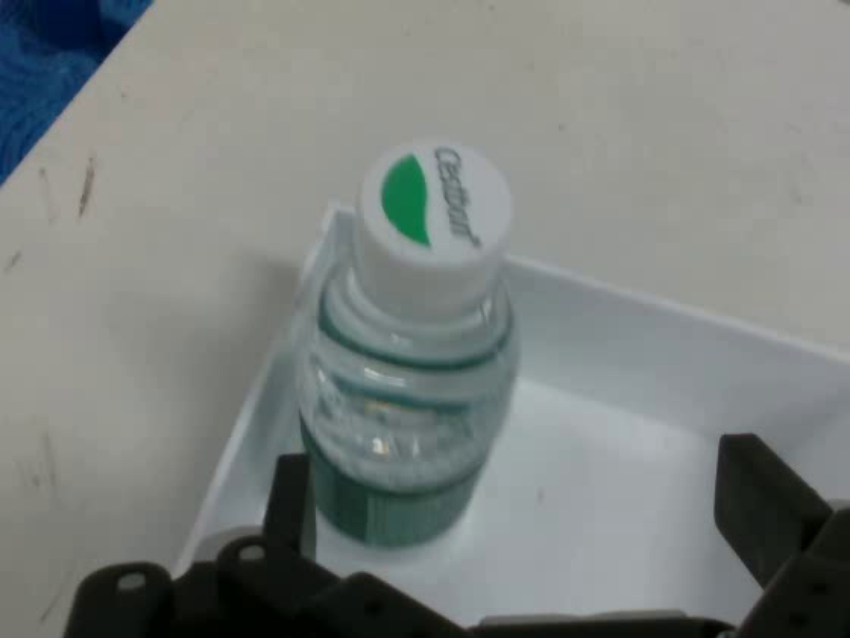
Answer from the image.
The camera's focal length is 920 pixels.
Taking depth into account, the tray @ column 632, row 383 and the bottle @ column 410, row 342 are 171 mm apart.
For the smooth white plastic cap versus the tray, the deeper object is the tray.
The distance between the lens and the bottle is 211 mm.
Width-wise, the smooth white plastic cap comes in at 31 mm.
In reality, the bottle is 54 mm wide.
